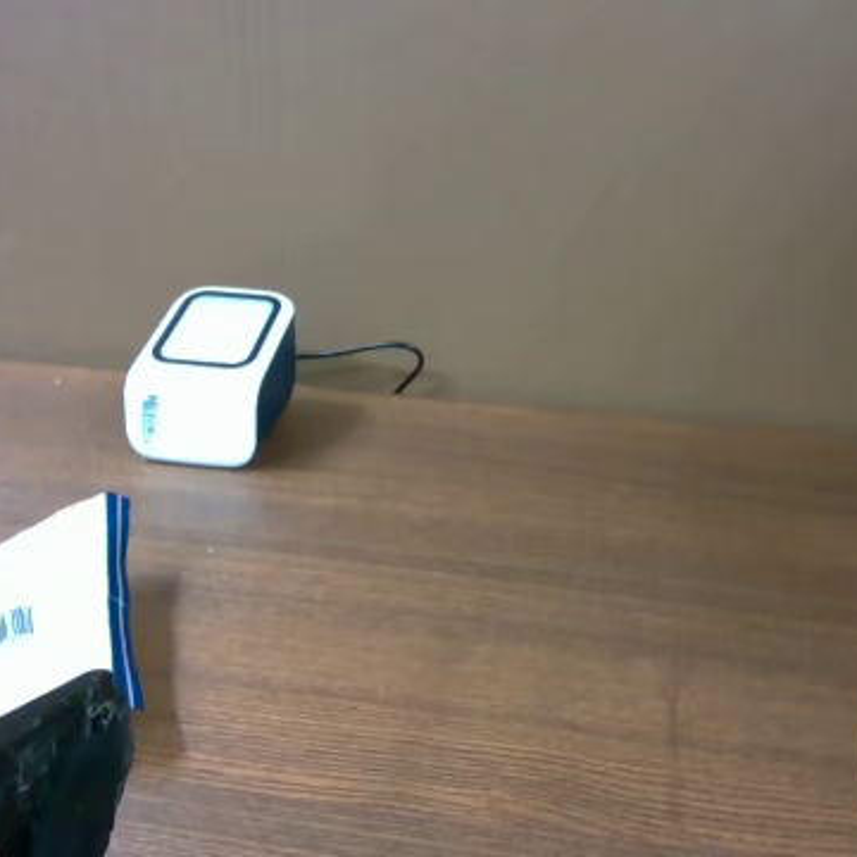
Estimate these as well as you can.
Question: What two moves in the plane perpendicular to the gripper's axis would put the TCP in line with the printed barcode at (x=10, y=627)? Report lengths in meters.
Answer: Move the gripper 0.194 meters left and 0.126 meters down.

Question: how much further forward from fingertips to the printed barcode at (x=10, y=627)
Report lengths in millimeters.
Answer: About 168 millimeters.

